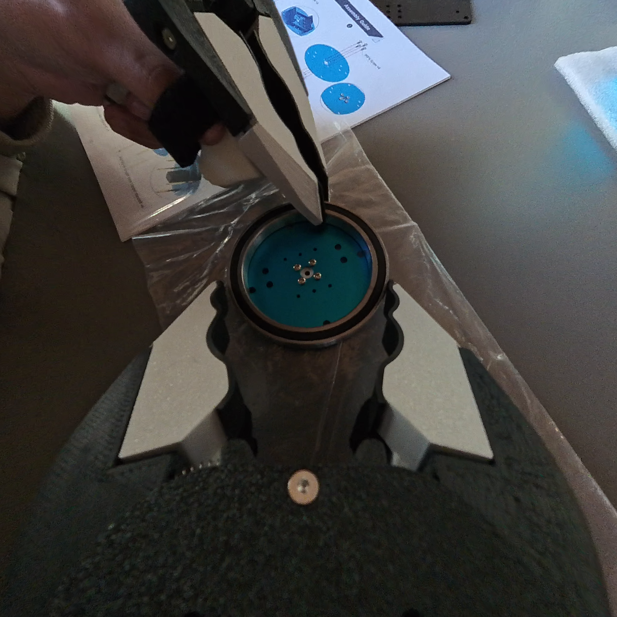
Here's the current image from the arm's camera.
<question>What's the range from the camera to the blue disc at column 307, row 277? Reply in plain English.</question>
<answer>The camera is separated from the blue disc at column 307, row 277 by 15.9 centimetres.</answer>
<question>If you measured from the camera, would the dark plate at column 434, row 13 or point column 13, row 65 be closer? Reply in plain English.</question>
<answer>Out of the dark plate at column 434, row 13 and point column 13, row 65, closest to the camera is point column 13, row 65.</answer>
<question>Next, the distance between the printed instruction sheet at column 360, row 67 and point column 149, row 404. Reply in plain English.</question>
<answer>The real-world distance between the printed instruction sheet at column 360, row 67 and point column 149, row 404 is approximately 29.0 centimetres.</answer>
